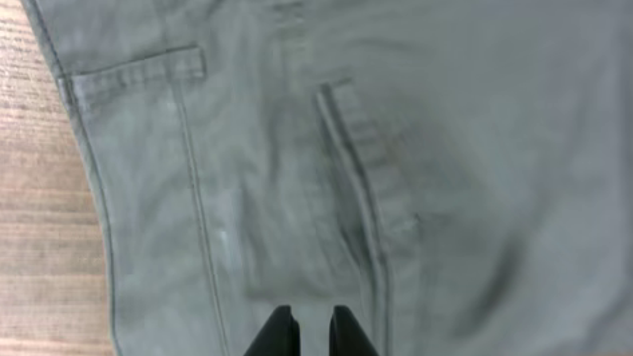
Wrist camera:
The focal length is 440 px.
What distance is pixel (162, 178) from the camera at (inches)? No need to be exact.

Roughly 7 in.

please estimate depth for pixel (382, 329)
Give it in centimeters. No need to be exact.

Maybe 21 cm.

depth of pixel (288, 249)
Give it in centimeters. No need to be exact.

Roughly 19 cm.

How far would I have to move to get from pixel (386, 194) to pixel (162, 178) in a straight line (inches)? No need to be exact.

Just about 4 in.

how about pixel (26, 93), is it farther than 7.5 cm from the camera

yes

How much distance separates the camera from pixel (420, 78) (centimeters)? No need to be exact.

About 19 cm from the camera.

